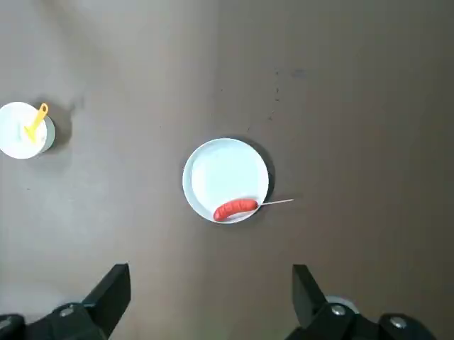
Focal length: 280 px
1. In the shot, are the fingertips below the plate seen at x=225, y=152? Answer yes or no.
yes
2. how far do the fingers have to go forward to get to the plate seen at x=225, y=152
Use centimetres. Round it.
45 cm
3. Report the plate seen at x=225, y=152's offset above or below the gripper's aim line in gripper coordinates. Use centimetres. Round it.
up: 4 cm
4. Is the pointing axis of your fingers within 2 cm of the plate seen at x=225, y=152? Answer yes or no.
no
